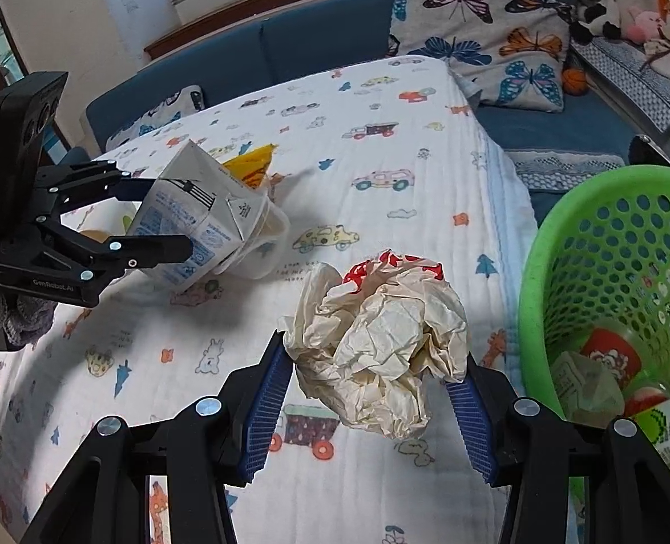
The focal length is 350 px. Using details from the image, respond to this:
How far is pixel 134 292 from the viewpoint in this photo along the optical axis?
0.941 feet

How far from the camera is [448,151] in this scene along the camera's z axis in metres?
0.279

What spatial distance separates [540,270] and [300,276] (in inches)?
6.06

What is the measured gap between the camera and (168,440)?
0.067 metres

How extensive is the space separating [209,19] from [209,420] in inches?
69.07

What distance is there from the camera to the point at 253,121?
0.439m

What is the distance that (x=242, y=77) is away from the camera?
3.831 ft

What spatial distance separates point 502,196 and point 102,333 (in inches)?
14.00

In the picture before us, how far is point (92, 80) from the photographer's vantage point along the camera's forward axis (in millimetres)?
1306

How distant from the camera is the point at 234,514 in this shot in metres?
0.151

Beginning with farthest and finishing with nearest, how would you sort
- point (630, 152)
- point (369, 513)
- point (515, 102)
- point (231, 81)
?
point (231, 81), point (515, 102), point (630, 152), point (369, 513)

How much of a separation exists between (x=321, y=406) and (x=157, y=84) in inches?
61.03

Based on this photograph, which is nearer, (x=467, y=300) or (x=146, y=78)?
(x=467, y=300)

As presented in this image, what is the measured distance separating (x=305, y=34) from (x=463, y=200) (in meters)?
1.125

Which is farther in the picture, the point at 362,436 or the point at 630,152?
the point at 630,152

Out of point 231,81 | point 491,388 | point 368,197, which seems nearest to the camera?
point 491,388

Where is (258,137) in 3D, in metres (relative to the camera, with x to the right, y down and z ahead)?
(-0.096, -0.163, 0.402)

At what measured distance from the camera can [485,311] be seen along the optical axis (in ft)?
0.596

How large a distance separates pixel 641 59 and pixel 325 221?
97.0cm

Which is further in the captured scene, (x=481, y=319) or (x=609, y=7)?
(x=609, y=7)

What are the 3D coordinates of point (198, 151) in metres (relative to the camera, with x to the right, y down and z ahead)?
(-0.085, -0.072, 0.196)

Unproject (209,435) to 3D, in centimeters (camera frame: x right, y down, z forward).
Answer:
(-3.0, 3.8, 7.2)

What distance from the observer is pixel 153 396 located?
0.695 feet
